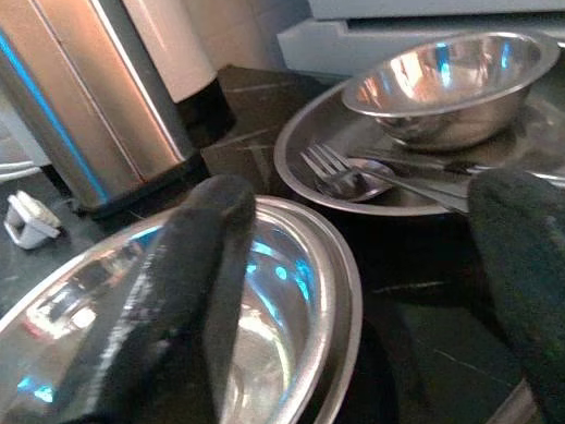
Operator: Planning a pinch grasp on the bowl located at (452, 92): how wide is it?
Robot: roughly 3.7 inches
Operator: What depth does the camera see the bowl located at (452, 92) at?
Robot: Close to 11.0 inches.
